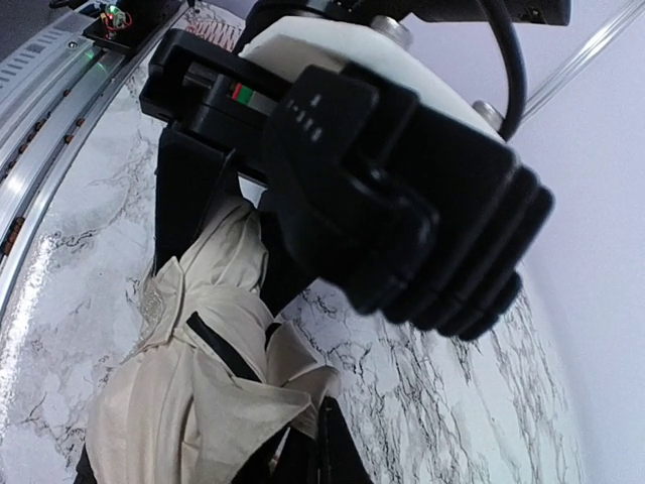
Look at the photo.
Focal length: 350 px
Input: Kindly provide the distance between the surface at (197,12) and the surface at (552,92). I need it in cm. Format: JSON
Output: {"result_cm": 79.2}
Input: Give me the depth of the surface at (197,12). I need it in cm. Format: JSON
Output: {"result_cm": 43.2}
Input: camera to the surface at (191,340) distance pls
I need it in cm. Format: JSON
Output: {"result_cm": 8.6}
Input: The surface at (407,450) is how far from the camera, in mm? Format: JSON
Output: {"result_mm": 228}
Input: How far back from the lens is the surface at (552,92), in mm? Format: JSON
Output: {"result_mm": 655}
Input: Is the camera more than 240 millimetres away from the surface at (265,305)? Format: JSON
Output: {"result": false}
